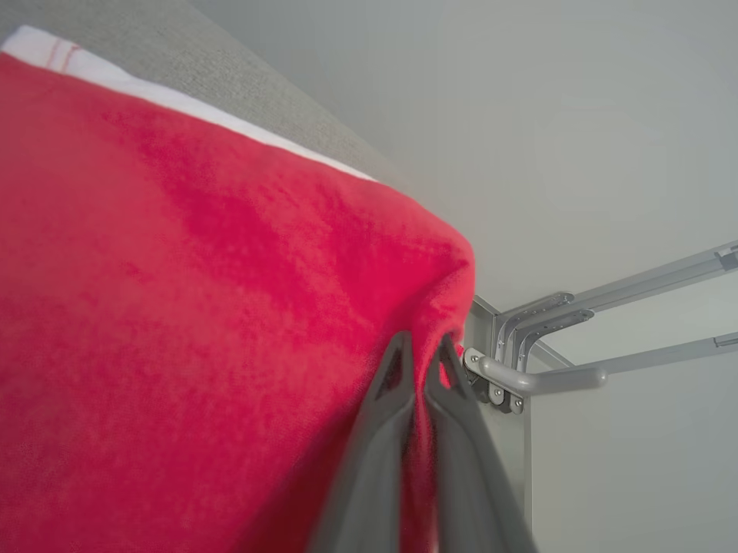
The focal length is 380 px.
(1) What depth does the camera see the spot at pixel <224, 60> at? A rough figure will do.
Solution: It's 0.24 metres away.
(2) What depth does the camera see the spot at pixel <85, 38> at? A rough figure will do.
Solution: It's 0.19 metres away.
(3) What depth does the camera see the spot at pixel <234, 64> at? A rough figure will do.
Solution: It's 0.24 metres away.
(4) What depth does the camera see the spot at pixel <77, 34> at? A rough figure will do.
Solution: It's 0.19 metres away.
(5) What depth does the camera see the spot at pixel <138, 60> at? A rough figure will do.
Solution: It's 0.20 metres away.
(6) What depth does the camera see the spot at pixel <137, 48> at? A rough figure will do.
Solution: It's 0.20 metres away.
